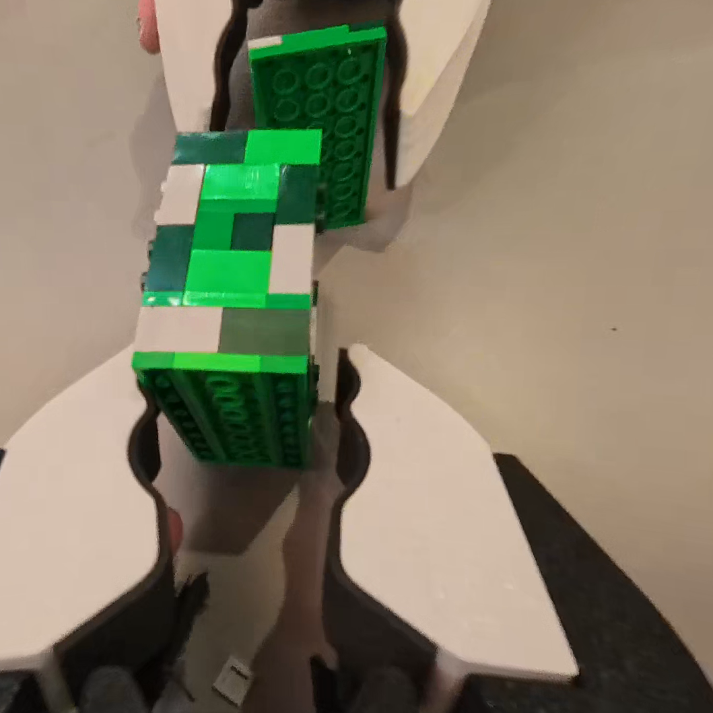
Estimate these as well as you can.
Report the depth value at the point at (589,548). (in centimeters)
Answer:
Around 8.3 centimeters.
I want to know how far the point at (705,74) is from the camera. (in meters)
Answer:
Depth: 0.229 meters.
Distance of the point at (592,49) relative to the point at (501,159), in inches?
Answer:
Just about 2.5 inches.
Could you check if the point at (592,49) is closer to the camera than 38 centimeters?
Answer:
yes
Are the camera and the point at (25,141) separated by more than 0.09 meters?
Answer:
yes
